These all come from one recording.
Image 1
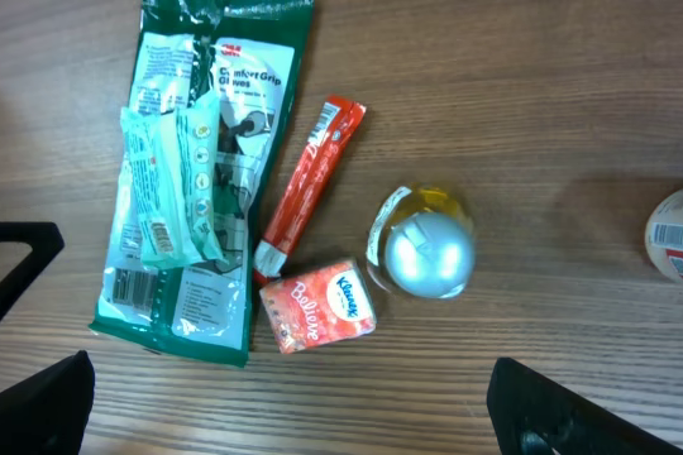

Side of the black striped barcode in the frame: left.
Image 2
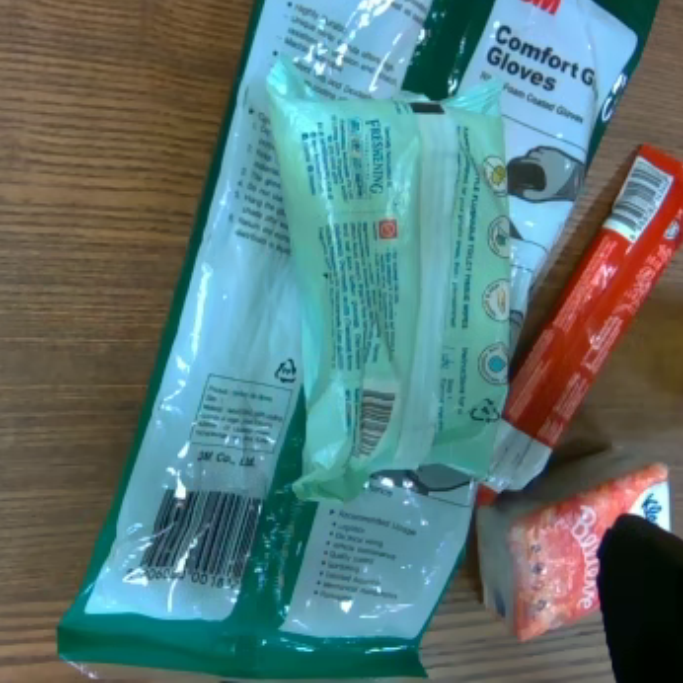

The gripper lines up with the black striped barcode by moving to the left.
